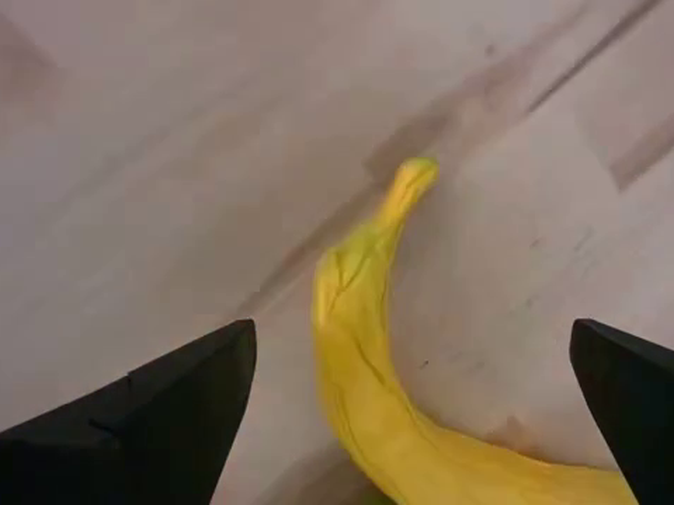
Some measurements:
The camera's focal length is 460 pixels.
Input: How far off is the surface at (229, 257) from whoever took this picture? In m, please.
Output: About 0.146 metres.
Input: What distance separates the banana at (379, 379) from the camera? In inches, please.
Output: About 5.0 inches.
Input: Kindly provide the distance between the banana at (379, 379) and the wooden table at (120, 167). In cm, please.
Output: About 9.7 centimetres.
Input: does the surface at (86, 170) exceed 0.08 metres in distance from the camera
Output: Yes.
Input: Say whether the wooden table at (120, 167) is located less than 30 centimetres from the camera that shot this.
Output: Yes.
